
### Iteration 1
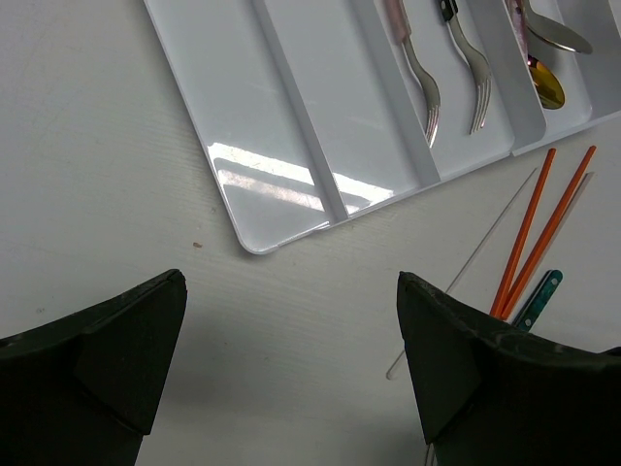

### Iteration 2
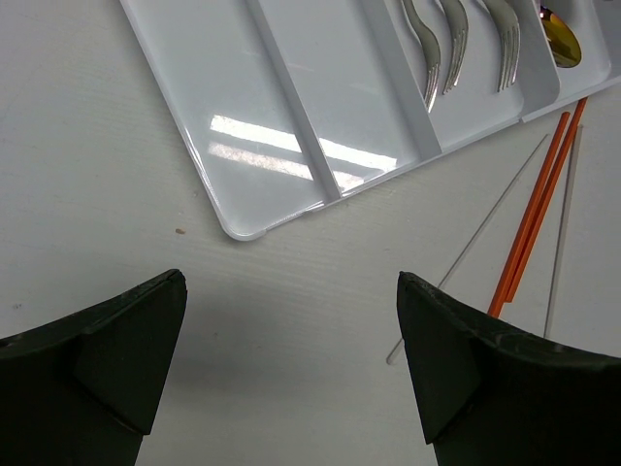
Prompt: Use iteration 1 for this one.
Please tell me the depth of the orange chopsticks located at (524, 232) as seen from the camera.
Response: 342 millimetres from the camera.

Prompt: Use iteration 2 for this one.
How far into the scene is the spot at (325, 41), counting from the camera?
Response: The camera is 281 millimetres from the spot at (325, 41).

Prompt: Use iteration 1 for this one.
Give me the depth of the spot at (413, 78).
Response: Around 325 millimetres.

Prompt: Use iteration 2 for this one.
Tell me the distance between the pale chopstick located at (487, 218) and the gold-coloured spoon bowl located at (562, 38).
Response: Looks like 146 millimetres.

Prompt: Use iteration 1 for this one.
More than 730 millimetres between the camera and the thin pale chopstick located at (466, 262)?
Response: No.

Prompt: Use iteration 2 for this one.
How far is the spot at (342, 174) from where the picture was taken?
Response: Somewhere near 288 millimetres.

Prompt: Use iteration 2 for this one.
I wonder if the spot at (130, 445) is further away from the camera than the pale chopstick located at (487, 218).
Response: No.

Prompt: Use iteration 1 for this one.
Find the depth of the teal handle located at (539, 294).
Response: It's roughly 341 millimetres from the lens.

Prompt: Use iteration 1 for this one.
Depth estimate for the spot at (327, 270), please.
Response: About 312 millimetres from the camera.

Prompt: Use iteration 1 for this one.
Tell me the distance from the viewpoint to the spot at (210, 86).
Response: That's 295 millimetres.

